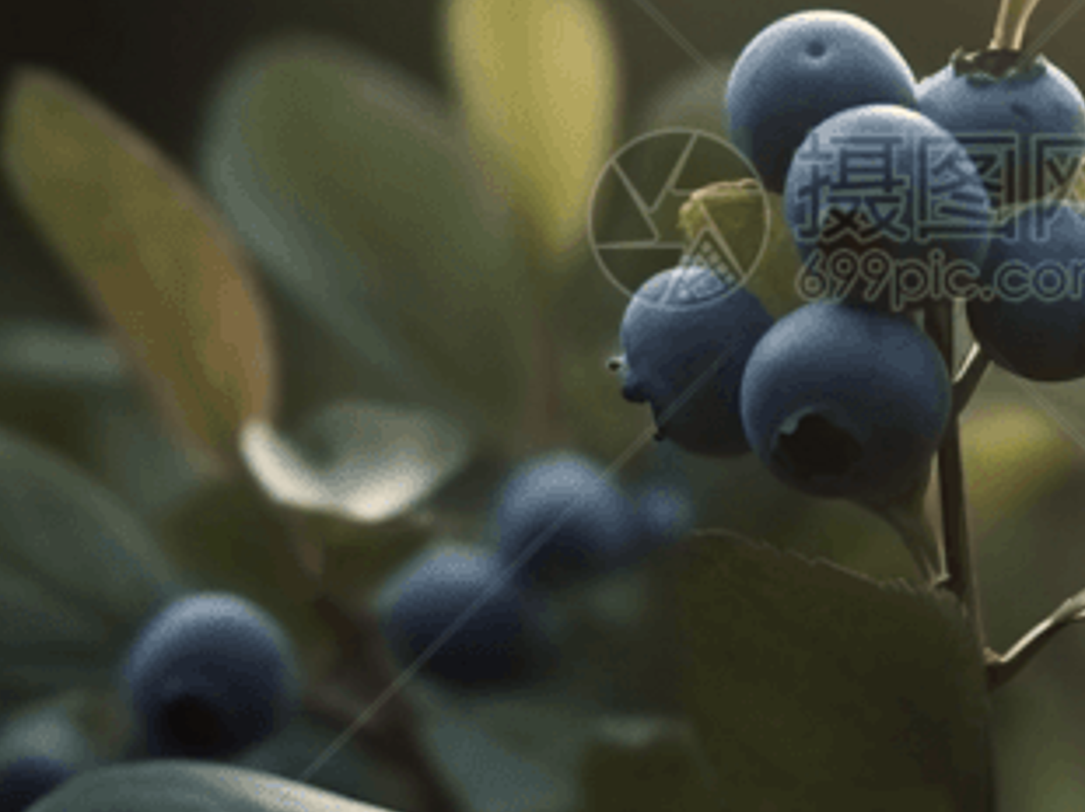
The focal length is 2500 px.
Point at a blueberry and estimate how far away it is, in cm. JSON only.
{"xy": [845, 404], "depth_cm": 13.5}
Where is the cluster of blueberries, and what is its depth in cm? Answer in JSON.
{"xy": [880, 260], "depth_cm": 13.9}
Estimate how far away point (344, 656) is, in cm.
20.3
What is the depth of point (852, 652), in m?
0.149
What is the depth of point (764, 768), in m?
0.156
